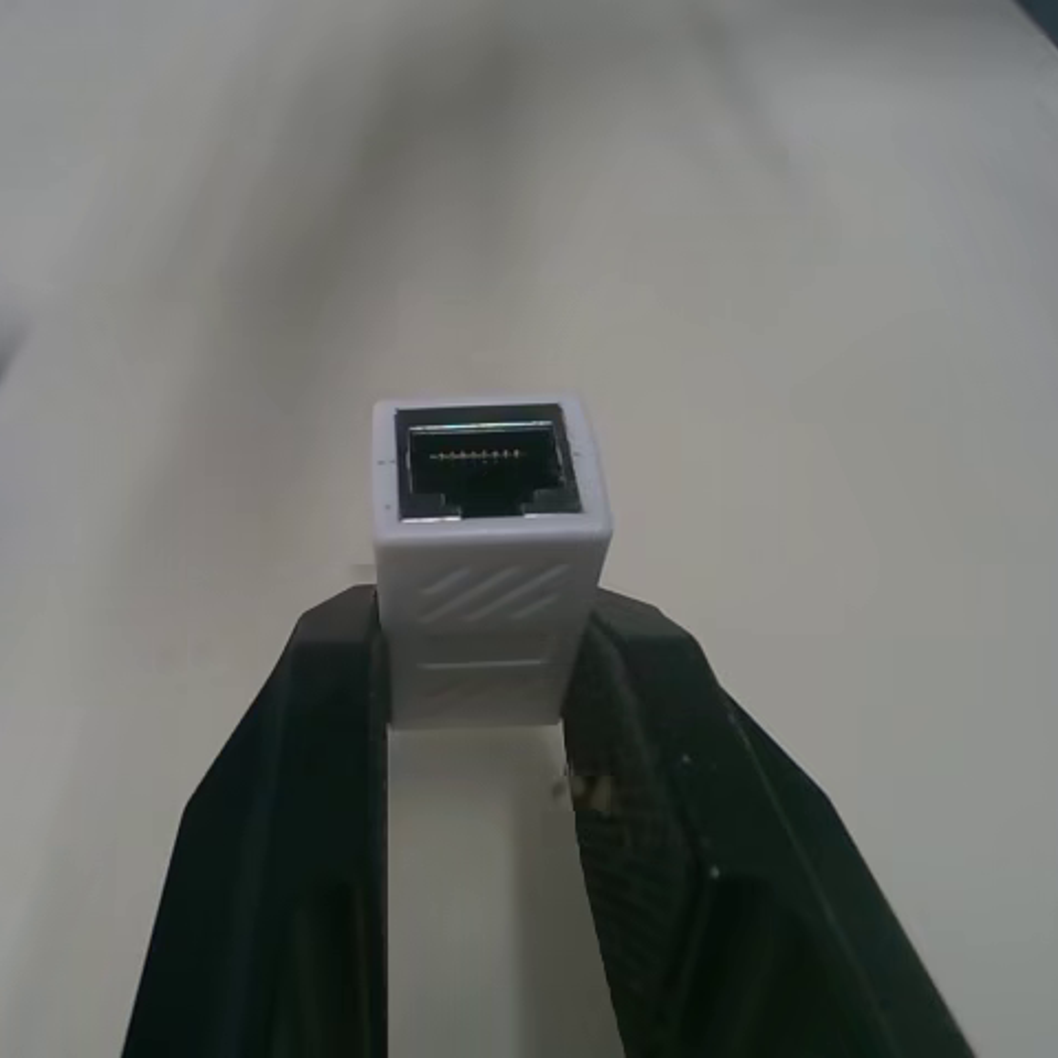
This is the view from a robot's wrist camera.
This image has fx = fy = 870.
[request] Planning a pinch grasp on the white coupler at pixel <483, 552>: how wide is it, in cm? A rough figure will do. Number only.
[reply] 2
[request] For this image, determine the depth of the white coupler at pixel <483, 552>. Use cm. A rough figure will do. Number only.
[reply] 8
